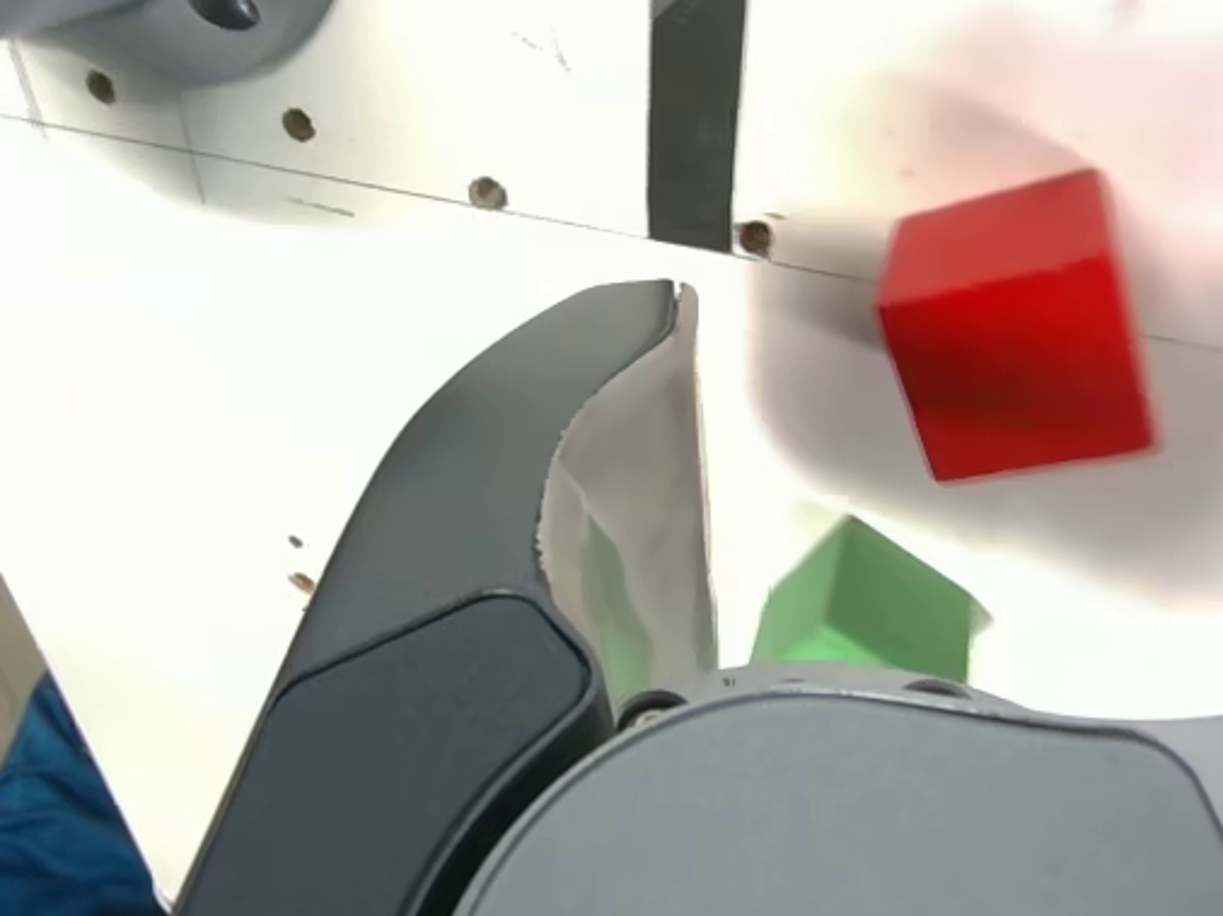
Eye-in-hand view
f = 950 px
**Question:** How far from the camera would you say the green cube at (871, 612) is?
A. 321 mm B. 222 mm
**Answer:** B.

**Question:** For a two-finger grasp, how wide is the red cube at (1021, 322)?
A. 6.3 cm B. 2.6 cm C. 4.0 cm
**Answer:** C.

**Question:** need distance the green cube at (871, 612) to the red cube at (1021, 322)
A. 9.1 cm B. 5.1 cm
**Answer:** A.

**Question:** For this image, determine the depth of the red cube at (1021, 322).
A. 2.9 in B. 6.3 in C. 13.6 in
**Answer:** B.

